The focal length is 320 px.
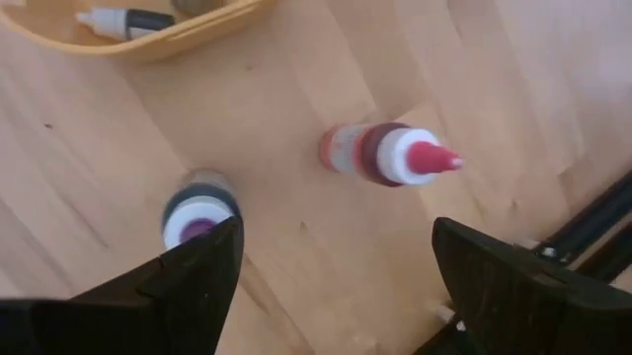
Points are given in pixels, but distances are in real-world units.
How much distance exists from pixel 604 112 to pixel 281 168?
326 millimetres

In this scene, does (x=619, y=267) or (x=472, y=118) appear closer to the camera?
(x=472, y=118)

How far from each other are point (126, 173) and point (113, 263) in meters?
0.06

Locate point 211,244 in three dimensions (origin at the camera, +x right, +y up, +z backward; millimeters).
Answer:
(-25, -16, -77)

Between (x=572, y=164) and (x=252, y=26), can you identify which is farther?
(x=572, y=164)

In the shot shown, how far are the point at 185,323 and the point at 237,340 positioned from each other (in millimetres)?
191

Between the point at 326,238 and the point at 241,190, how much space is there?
2.85 inches

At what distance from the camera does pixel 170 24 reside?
0.594 feet

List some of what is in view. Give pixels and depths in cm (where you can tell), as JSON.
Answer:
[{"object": "pink bottle", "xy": [380, 154], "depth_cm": 15.7}, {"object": "purple-capped bottle", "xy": [198, 213]}]

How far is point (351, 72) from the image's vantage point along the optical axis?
231 millimetres

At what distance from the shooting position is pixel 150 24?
176 mm

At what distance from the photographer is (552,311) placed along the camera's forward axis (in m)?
0.06

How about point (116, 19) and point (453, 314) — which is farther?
point (453, 314)

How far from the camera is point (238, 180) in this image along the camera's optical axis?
21.7cm

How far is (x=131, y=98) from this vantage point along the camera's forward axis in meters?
0.19

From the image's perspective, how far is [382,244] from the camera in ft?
0.83

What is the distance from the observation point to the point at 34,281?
18.9cm

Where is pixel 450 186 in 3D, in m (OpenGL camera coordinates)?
(0.114, -0.007, -0.267)
